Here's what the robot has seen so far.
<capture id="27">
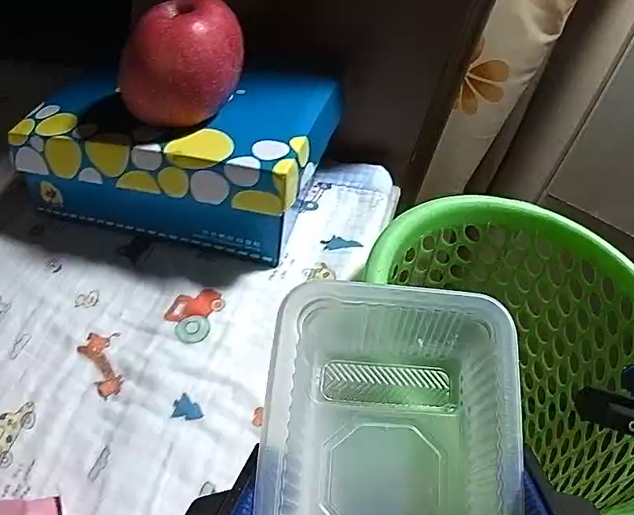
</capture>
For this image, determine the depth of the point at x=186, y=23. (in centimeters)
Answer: Around 26.4 centimetres
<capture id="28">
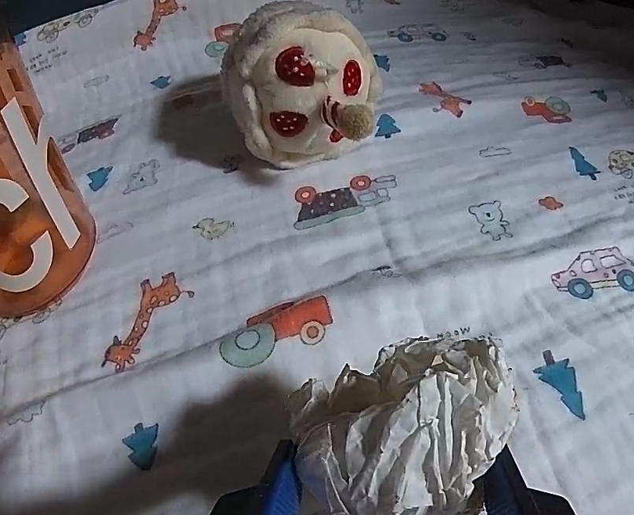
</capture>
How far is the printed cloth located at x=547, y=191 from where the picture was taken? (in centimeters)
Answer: Around 25.1 centimetres
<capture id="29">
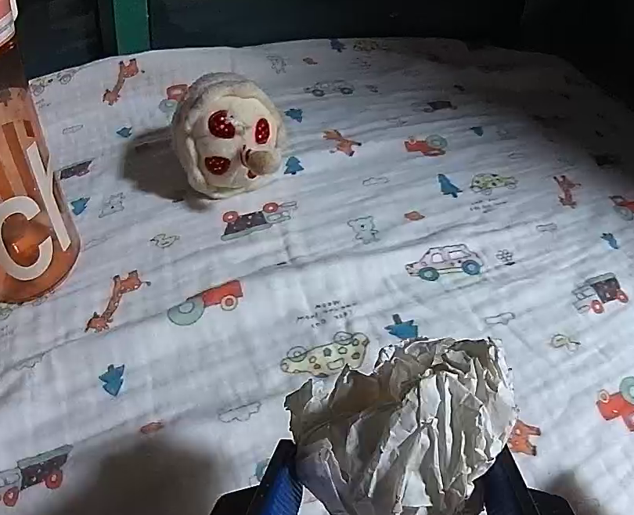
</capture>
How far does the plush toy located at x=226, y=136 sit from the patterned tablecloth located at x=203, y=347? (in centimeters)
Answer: Around 14.2 centimetres
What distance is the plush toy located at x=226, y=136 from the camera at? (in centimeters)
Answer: Around 31.7 centimetres
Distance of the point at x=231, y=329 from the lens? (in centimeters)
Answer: Around 27.0 centimetres
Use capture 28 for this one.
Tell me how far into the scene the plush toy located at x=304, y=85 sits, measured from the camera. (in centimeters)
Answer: Around 21.8 centimetres
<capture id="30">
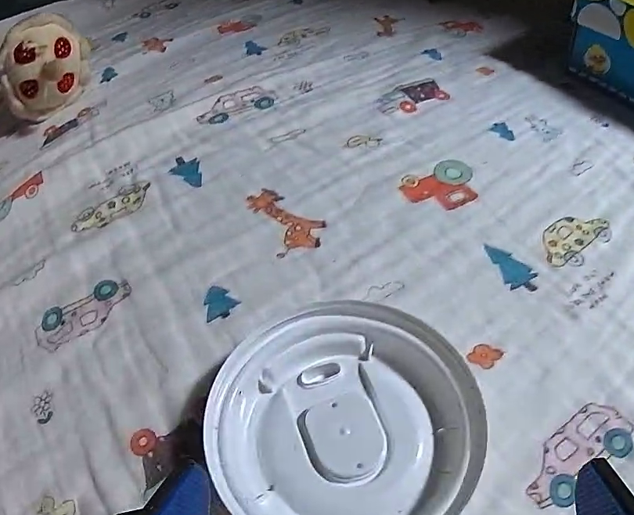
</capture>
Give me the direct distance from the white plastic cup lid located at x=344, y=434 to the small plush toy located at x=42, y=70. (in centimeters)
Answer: Around 33.1 centimetres
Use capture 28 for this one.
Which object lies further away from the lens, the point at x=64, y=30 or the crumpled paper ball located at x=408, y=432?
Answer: The point at x=64, y=30
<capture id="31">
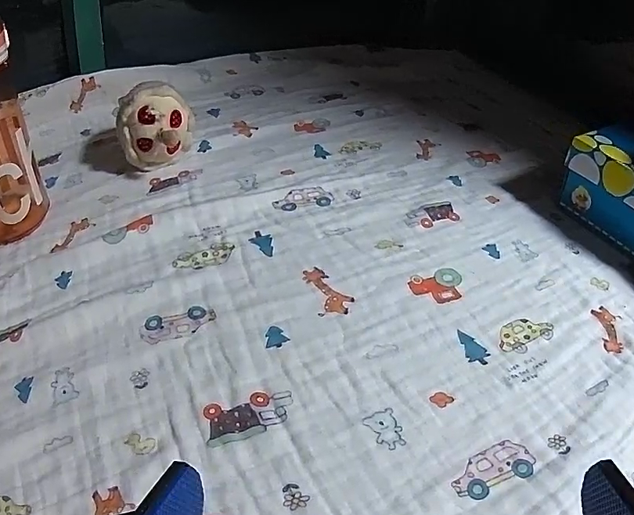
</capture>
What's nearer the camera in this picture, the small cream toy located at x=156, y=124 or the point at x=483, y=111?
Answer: The small cream toy located at x=156, y=124
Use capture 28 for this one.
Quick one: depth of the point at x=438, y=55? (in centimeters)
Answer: Around 36.4 centimetres
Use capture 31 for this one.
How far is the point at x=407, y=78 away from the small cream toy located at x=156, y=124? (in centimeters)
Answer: Around 41.7 centimetres
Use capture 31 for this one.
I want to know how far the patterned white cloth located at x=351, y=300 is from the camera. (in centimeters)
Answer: Around 34.5 centimetres
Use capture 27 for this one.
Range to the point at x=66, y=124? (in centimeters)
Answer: Around 30.4 centimetres
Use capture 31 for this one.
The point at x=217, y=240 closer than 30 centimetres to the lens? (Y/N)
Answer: N
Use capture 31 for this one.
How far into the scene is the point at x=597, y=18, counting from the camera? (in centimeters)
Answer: Around 58.8 centimetres
